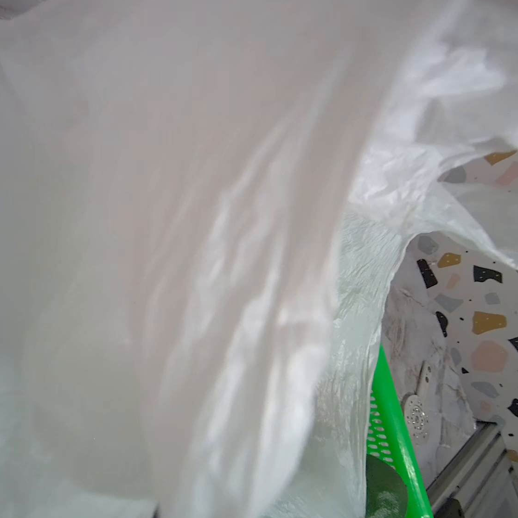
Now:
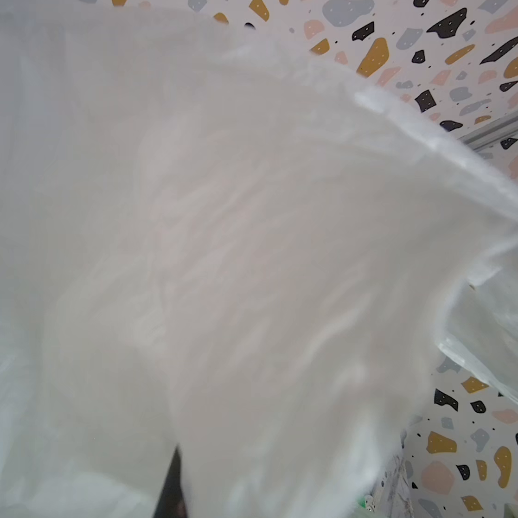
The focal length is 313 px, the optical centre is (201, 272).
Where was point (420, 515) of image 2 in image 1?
[474, 398]
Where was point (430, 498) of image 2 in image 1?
[483, 379]
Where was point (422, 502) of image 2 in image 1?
[475, 385]
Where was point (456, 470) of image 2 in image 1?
[509, 345]
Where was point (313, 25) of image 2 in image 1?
out of view
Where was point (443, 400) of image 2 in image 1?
[484, 275]
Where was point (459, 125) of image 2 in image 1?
out of view
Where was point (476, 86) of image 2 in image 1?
out of view
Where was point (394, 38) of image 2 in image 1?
out of view
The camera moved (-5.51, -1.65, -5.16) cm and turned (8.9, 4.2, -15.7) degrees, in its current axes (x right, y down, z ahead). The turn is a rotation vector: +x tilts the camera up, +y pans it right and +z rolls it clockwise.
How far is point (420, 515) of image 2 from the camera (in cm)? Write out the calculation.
Match in image 1: (474, 398)
Lens distortion: small, but non-square pixels can throw off triangulation
Estimated depth ≈ 65.1 cm
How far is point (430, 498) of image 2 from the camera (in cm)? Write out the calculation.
Match in image 1: (483, 379)
Lens distortion: small, but non-square pixels can throw off triangulation
Estimated depth ≈ 64.0 cm
